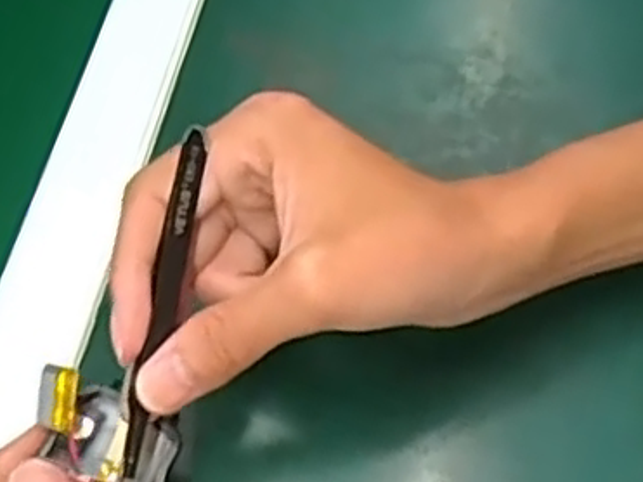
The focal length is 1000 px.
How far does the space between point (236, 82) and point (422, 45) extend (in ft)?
0.279

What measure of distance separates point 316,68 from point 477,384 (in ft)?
0.524

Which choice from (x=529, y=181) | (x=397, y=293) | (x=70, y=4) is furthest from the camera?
(x=70, y=4)

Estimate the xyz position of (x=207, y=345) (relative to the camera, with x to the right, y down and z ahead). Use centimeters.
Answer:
(-3.4, 3.1, 30.5)

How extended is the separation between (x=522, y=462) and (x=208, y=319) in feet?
0.417

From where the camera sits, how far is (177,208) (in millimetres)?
308

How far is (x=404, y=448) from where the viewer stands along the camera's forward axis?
35.7 centimetres

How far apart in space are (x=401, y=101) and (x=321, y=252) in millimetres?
156

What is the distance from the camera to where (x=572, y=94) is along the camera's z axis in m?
0.437

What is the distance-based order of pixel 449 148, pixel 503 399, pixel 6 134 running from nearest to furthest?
pixel 503 399 < pixel 449 148 < pixel 6 134

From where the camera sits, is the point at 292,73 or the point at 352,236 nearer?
the point at 352,236

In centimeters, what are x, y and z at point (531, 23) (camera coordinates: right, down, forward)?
(9.7, -10.1, 45.2)

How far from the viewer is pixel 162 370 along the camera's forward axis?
0.994 feet

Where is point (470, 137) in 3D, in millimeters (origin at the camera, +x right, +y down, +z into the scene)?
(63, -44, 421)

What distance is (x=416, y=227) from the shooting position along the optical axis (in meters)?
0.307

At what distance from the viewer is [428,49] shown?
445mm

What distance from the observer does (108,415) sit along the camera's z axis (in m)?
0.330

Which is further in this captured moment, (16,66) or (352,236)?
(16,66)

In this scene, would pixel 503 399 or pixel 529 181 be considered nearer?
pixel 529 181

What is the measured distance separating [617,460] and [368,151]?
0.144m

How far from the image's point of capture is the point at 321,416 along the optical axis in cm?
37.3

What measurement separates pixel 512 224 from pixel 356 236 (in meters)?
0.053

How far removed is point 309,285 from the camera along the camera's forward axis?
0.954ft
